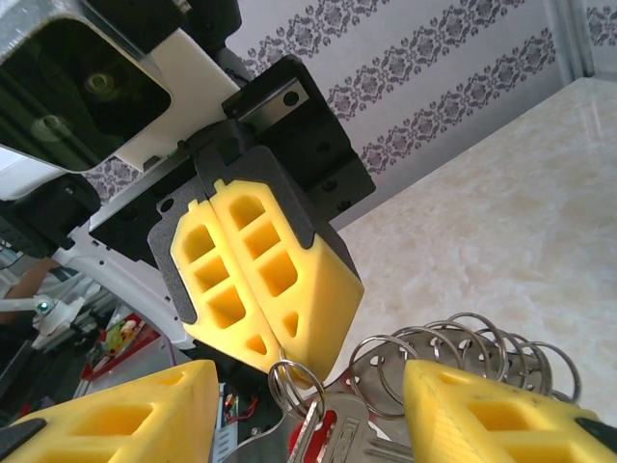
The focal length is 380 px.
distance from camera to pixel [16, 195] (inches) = 14.5
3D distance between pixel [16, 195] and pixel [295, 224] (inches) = 15.1
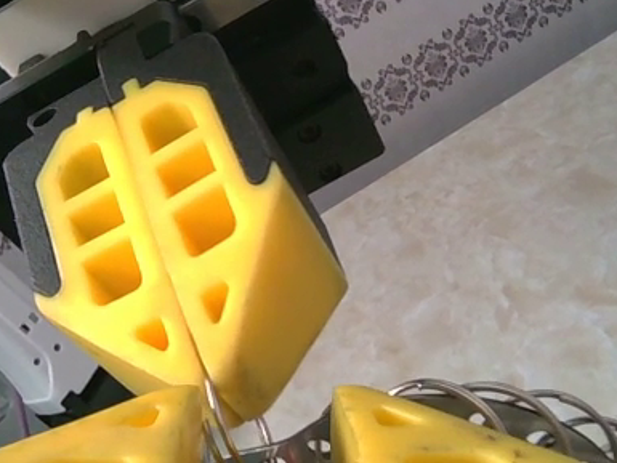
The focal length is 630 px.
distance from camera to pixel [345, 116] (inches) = 6.6
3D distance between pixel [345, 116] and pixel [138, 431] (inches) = 4.4
